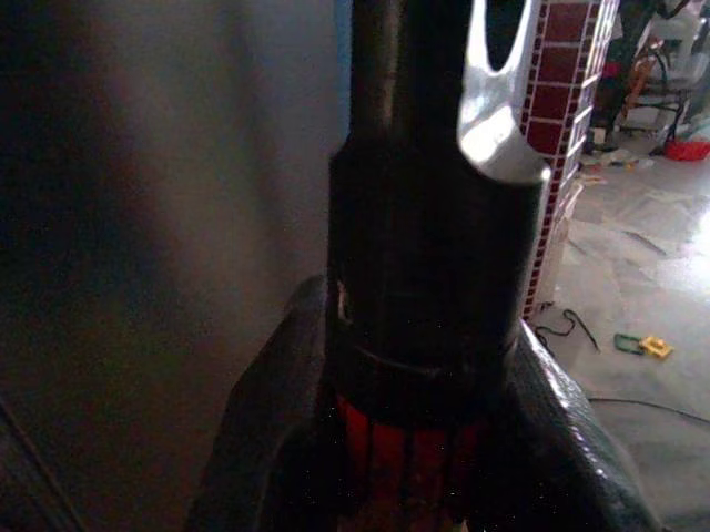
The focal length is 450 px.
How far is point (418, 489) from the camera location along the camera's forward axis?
0.062 metres

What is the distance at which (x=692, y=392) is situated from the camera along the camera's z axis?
3.538 feet

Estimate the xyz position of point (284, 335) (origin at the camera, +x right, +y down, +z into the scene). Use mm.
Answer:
(-11, 11, 70)

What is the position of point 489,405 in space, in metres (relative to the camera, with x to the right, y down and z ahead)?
(0.017, 0.018, 0.059)

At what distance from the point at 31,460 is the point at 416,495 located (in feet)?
1.775

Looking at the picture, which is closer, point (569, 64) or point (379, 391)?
point (379, 391)

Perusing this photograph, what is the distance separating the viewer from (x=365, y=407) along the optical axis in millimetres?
59

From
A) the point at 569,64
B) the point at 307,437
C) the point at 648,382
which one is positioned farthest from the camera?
the point at 648,382

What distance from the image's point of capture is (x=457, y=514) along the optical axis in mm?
65

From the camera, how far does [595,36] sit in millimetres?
571

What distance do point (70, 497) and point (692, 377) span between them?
1312 millimetres

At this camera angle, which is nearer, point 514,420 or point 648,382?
point 514,420

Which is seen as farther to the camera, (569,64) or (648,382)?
(648,382)

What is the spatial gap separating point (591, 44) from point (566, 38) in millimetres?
32

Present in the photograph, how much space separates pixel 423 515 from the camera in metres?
0.065

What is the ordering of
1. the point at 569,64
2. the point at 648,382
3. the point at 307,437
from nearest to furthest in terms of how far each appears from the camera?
the point at 307,437
the point at 569,64
the point at 648,382

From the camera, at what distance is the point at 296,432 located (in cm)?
5.5

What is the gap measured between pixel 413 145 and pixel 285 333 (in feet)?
0.112

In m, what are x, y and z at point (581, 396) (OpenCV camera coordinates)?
(0.031, 0.018, 0.062)

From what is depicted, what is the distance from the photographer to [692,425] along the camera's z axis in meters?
0.998

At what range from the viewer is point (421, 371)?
0.181 ft

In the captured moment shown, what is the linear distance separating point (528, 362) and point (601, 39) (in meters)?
0.708
